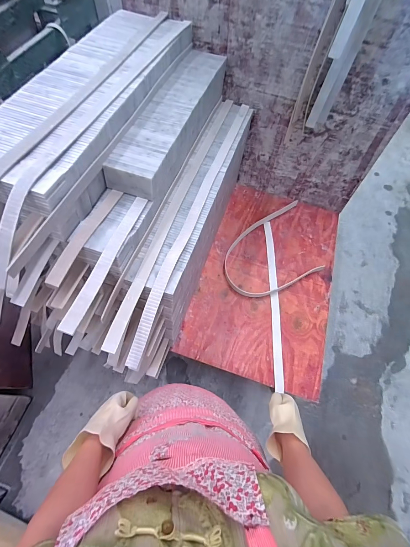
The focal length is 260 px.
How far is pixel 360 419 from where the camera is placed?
1.202 meters

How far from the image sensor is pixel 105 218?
75.4 cm

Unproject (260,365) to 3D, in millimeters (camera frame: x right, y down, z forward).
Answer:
(224, 367, 1049)

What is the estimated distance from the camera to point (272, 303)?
116.4cm

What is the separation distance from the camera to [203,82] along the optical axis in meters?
0.963

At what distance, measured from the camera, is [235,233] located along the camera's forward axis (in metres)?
1.336

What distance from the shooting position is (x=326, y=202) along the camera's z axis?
1405mm

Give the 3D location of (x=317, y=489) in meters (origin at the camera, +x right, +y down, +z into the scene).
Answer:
(0.161, 0.310, 0.376)

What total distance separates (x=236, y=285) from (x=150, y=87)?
0.819m

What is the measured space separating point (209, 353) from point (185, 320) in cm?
17.0

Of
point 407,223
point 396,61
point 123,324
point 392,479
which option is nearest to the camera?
point 123,324

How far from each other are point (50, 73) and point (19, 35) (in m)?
1.681

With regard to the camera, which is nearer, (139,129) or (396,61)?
(139,129)

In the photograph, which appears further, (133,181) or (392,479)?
(392,479)

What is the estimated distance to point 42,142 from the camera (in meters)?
0.656

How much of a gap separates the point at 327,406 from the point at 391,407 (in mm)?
308

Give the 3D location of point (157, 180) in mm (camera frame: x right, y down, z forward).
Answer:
(-142, -277, 776)

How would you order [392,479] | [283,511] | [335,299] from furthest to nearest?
[335,299] → [392,479] → [283,511]

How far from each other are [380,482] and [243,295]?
3.181 ft

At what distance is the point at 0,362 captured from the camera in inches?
41.68

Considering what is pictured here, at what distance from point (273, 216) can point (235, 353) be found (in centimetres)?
75.4

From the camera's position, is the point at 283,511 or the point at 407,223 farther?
the point at 407,223

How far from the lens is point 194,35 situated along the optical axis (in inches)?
41.35
